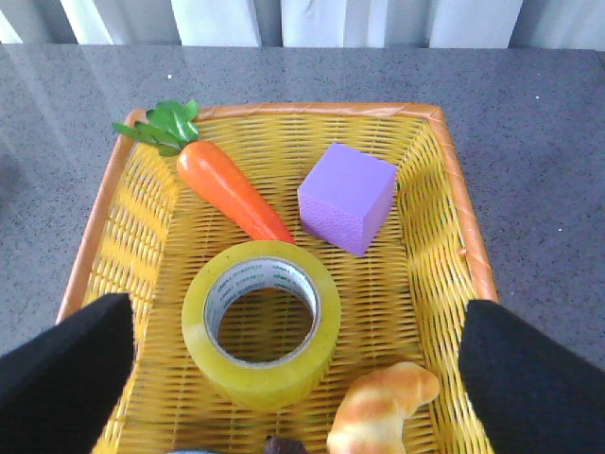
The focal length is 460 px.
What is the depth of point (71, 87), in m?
0.551
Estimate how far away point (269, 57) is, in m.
0.576
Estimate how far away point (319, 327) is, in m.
0.320
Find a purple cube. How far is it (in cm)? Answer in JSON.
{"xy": [346, 197], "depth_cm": 36.2}
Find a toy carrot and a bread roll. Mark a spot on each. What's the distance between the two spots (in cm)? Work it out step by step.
Toy carrot: at (231, 195), depth ≈ 38.9 cm
Bread roll: at (382, 408), depth ≈ 29.8 cm
Gap across the image ≈ 17.8 cm
Depth gap = 38.9 - 29.8 = 9.1 cm
Straight-line distance = sqrt(gap across the image^2 + depth gap^2) = sqrt(17.8^2 + 9.1^2) = 20.0 cm
